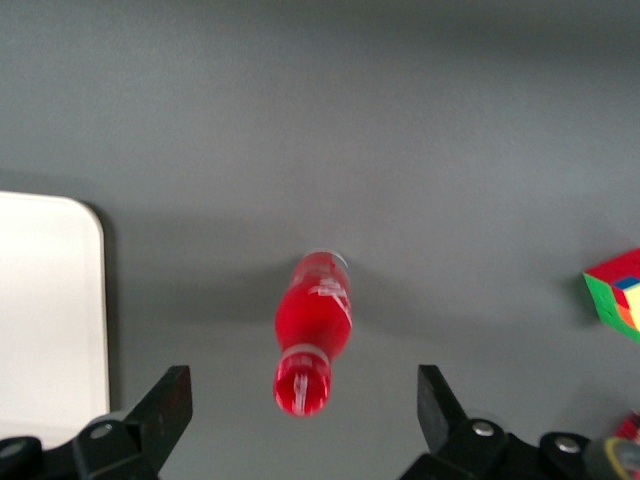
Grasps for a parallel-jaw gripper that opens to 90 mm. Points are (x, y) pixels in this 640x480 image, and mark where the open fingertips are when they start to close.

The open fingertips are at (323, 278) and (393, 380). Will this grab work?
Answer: No

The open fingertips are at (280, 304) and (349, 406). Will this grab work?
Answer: Yes

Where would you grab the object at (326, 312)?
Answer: [[258, 344], [352, 353]]

